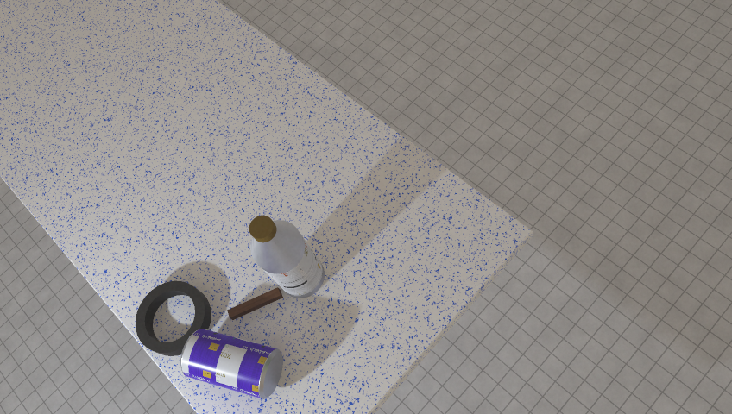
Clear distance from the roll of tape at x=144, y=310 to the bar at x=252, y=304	0.03 metres
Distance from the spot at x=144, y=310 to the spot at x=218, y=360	0.17 metres
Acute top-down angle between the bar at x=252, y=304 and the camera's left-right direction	22 deg
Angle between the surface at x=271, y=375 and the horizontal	90 deg
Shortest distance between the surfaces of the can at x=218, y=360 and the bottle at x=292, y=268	0.08 metres
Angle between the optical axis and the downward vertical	26 deg
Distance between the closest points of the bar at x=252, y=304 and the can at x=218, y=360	0.03 metres
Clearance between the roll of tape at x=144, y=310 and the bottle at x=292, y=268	0.11 metres
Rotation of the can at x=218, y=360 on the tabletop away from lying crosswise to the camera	16 deg
